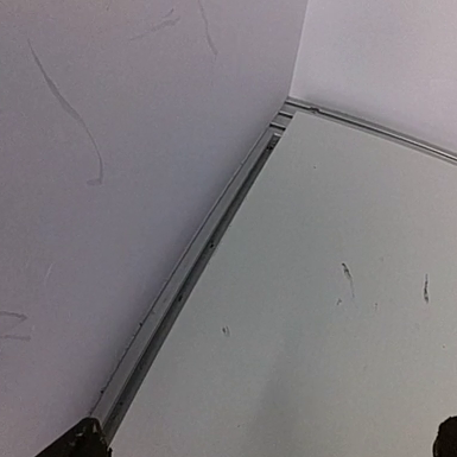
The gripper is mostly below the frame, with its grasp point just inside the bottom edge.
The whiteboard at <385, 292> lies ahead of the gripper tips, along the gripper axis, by 17.4 centimeters.
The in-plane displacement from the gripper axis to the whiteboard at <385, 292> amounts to 7.7 centimeters right and 6.9 centimeters down.
